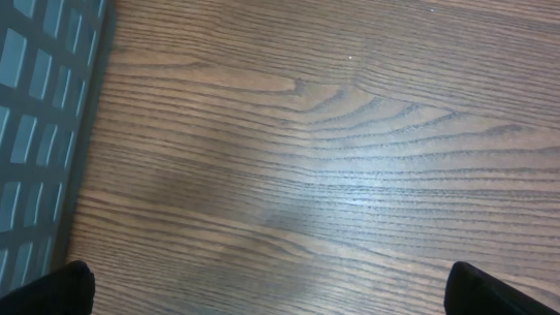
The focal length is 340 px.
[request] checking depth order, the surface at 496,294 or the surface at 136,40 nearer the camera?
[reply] The surface at 496,294
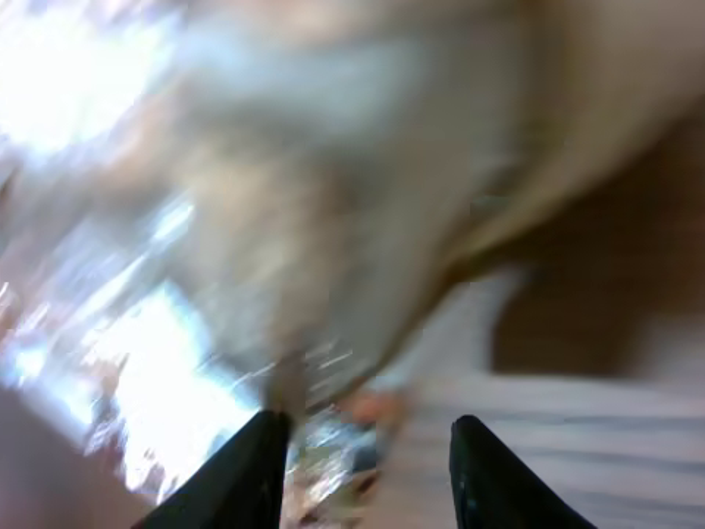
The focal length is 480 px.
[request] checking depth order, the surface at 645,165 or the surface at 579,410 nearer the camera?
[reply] The surface at 645,165
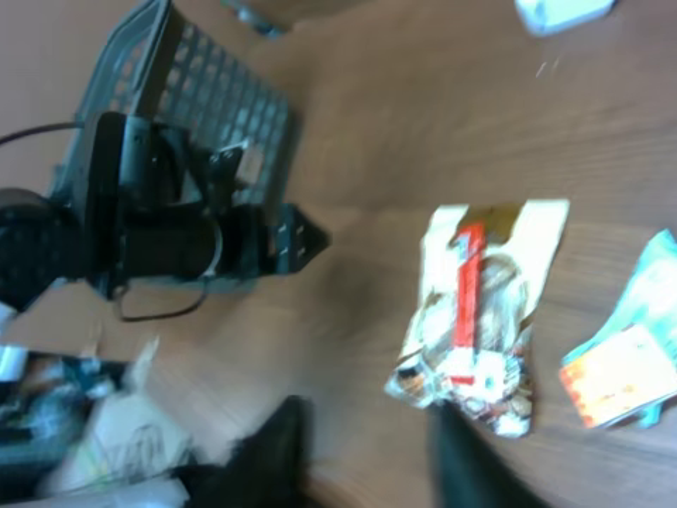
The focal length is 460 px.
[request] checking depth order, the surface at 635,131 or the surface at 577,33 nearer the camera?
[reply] The surface at 635,131
